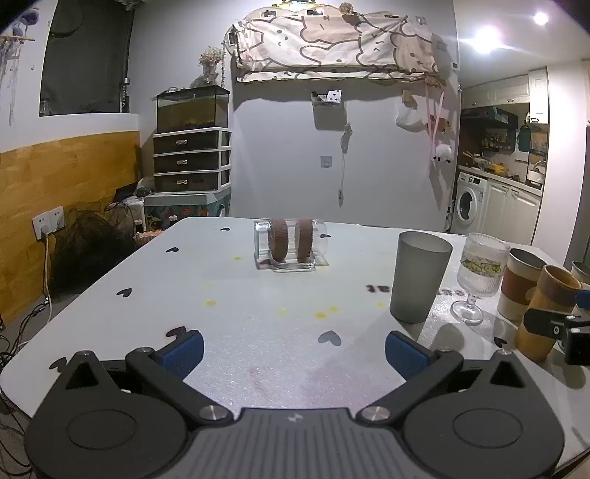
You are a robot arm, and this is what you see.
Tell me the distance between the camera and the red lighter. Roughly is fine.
not in frame

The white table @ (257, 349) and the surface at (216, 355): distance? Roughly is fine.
about 5 cm

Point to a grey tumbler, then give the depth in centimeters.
(418, 276), 32 cm

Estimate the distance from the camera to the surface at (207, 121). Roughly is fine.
about 100 cm

